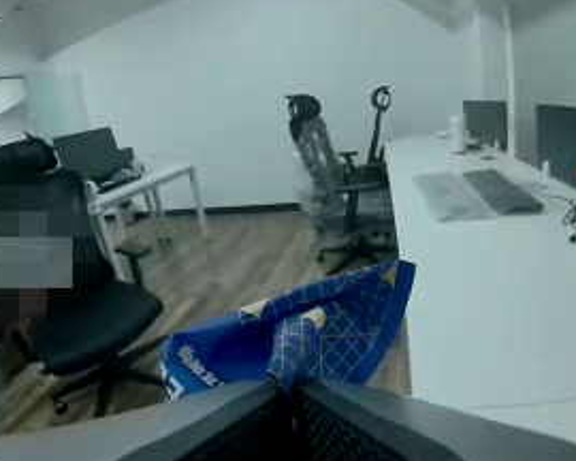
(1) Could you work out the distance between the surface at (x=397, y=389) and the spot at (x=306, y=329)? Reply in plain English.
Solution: Estimated: 4.2 ft.
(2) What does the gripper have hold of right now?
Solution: The gripper is holding a blue item with a pale grid pattern and some white lettering.
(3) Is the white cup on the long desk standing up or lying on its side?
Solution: The white cup is standing upright.
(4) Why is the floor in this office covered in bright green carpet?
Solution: The floor isn't green carpet; it has a brownish wood-look surface.
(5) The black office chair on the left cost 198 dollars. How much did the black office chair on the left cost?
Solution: It cost 198 dollars.
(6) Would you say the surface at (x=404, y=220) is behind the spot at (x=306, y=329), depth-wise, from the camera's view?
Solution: Yes
